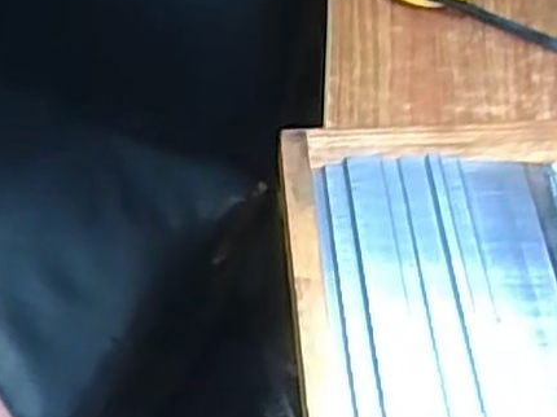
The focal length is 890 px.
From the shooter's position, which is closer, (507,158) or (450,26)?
(507,158)

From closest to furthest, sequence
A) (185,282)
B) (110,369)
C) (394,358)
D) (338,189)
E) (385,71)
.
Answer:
1. (394,358)
2. (338,189)
3. (385,71)
4. (110,369)
5. (185,282)

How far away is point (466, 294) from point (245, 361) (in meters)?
0.66

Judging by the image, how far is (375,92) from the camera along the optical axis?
0.45 metres

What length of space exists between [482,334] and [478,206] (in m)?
0.06

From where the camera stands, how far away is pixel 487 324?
367 millimetres

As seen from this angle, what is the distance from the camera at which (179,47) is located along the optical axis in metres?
0.96

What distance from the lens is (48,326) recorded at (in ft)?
2.56

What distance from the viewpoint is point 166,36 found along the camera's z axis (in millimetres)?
952

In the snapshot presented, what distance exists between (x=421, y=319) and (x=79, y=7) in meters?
0.69

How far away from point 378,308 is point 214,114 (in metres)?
0.71

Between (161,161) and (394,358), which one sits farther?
(161,161)

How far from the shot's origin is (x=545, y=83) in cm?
46.3

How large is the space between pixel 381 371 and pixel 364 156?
10.6 centimetres

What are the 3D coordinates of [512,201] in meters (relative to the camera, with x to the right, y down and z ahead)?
(0.107, -0.003, 0.405)

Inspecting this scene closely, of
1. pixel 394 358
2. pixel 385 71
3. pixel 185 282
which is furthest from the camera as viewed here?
pixel 185 282

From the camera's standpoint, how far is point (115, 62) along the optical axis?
3.339ft

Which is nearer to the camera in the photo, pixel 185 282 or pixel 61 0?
pixel 185 282

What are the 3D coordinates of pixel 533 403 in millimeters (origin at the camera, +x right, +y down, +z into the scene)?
(100, 76, 347)

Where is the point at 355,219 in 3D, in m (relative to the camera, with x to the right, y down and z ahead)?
(0.034, 0.005, 0.390)

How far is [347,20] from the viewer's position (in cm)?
48.9

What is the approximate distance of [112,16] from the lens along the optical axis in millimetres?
947

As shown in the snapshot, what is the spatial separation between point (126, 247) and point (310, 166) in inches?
18.72
